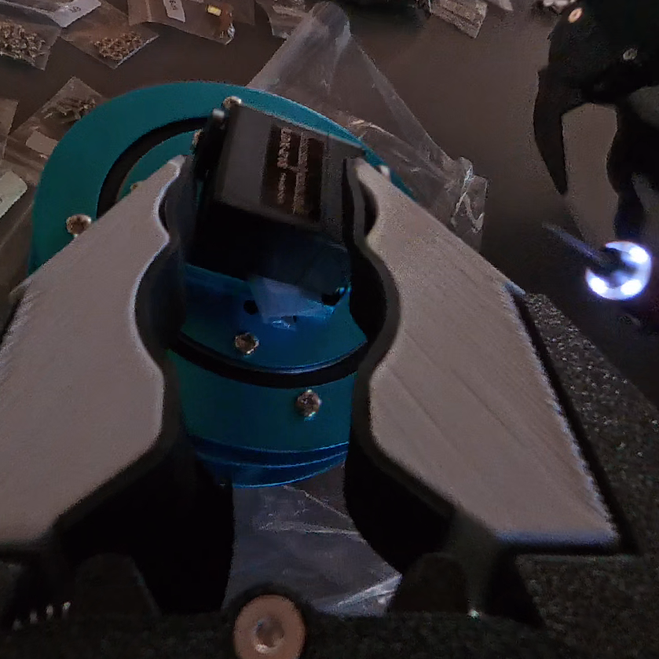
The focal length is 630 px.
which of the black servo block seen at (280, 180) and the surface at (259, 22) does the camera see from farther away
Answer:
the surface at (259, 22)
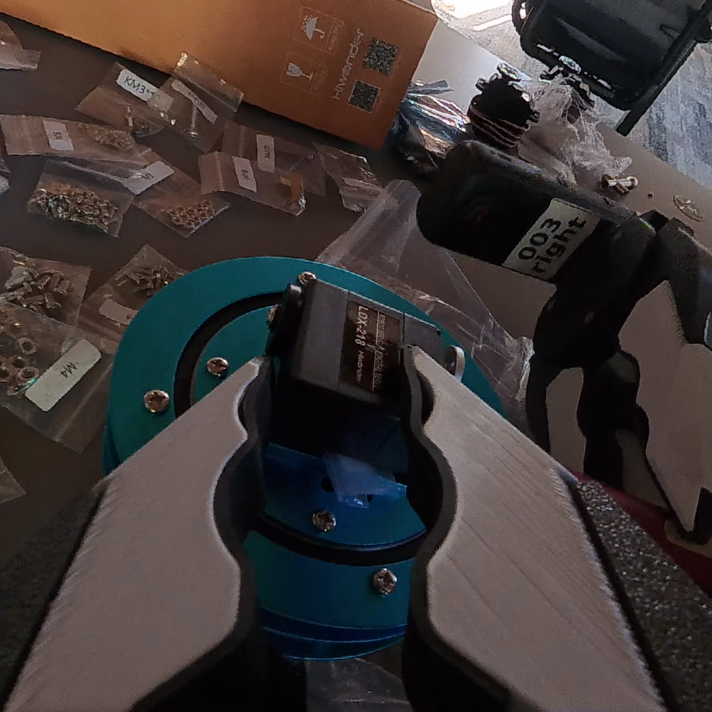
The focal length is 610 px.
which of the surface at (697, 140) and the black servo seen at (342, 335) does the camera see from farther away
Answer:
the surface at (697, 140)
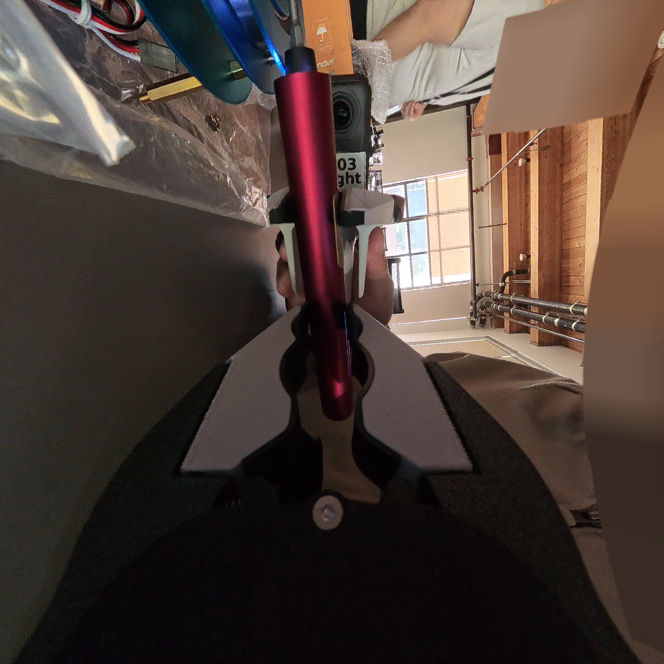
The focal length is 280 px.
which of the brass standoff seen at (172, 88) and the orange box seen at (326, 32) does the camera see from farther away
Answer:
the orange box
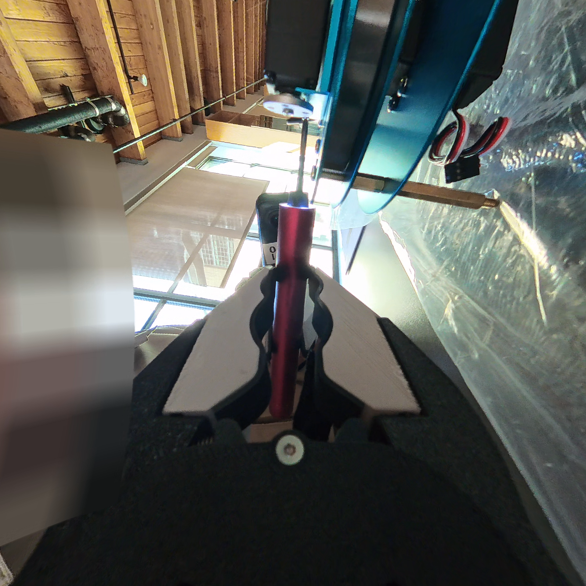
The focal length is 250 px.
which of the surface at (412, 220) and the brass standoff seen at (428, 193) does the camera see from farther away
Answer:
the surface at (412, 220)
